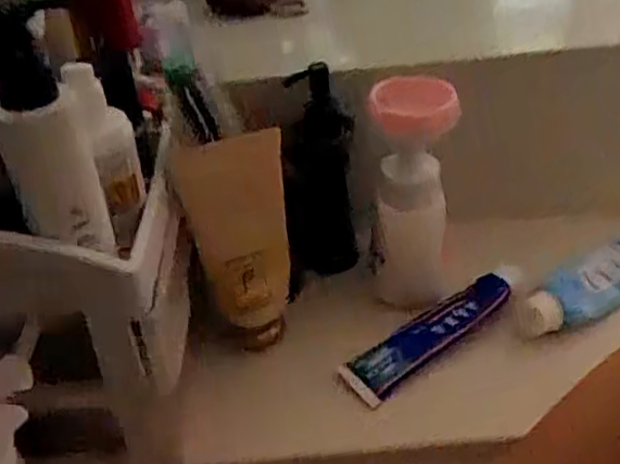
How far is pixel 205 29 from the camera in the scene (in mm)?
814

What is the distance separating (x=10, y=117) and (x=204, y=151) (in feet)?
0.473

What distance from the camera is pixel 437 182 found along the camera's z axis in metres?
0.525

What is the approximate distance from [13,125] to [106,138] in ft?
0.198

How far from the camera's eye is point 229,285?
0.503m

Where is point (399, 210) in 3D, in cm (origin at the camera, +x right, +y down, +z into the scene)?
(6.6, -1.6, 52.2)

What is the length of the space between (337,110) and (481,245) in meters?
0.180

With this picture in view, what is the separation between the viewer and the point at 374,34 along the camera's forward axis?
1192mm

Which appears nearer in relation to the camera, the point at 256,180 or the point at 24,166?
the point at 24,166

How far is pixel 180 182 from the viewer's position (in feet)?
1.501

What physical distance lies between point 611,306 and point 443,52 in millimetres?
860

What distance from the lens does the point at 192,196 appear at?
46.5cm

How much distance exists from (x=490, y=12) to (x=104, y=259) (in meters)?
1.122

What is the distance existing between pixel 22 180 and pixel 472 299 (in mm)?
345

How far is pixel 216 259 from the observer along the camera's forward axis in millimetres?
494

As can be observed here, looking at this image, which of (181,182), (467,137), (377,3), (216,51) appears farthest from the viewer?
(377,3)

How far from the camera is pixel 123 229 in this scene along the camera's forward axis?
40.9 cm

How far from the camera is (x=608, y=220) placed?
0.662 meters

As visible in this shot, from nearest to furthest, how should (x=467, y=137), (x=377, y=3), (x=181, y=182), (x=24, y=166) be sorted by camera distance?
(x=24, y=166)
(x=181, y=182)
(x=467, y=137)
(x=377, y=3)

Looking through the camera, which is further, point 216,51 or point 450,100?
point 216,51

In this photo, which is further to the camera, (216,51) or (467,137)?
(216,51)

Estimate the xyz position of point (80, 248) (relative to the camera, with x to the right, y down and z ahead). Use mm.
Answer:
(-119, 9, 364)

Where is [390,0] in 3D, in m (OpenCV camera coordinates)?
(0.125, -0.361, 1.089)
